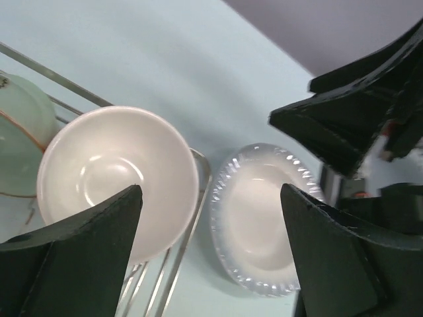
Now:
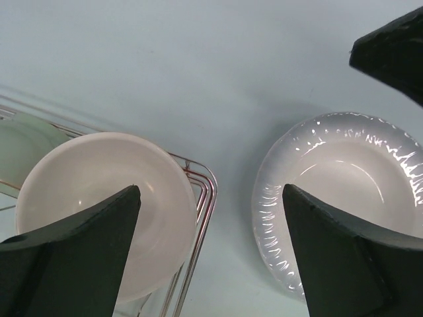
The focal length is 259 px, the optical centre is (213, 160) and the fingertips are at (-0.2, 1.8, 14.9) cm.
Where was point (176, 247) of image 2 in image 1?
[176, 218]
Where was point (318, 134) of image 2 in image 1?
[251, 156]
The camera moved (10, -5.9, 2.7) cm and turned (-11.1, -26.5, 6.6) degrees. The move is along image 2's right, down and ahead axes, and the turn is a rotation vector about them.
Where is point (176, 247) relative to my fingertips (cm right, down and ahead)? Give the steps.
Same point in image 1: (176, 218)
Lens distortion: small
Without the rotation = (176, 218) rotated by (11.1, 26.5, -6.6) degrees = (303, 164)
Parallax in x = 303 - 176 = 127 px
Pixels from centre = 303 - 213 = 90 px
Depth = (focal length * move right - pixels from centre * move ahead) / parallax = (259 * 10 - 90 * 2.7) / 127 = (2590 - 243) / 127 = 2347 / 127 = 18.5 cm
Right of the camera = (x - centre x) * depth / focal length = (176 - 213) * 18.5 / 259 = -2.6 cm
Down from the camera = (y - centre y) * depth / focal length = (247 - 160) * 18.5 / 259 = 6.2 cm
From the fingertips = (right, down, depth) - fingertips = (-2.6, 6.2, 18.5) - (-0.2, 1.8, 14.9) = (-2.4, 4.4, 3.6) cm
Is that point where the fingertips would close? no
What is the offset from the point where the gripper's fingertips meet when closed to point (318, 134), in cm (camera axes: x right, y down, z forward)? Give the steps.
Same point in image 1: (251, 156)
Lens distortion: small
Without the rotation = (251, 156) rotated by (11.1, 26.5, -6.6) degrees = (392, 84)
Parallax in x = 392 - 318 = 74 px
Pixels from centre = 392 - 213 = 179 px
Depth = (focal length * move right - pixels from centre * move ahead) / parallax = (259 * 10 - 179 * 2.7) / 74 = (2590 - 483.3) / 74 = 2106.7 / 74 = 28.5 cm
Right of the camera = (x - centre x) * depth / focal length = (318 - 213) * 28.5 / 259 = 11.6 cm
Down from the camera = (y - centre y) * depth / focal length = (134 - 160) * 28.5 / 259 = -2.9 cm
From the fingertips = (right, down, depth) - fingertips = (11.6, -2.9, 28.5) - (-0.2, 1.8, 14.9) = (11.8, -4.7, 13.6) cm
Is that point where the fingertips would close? no
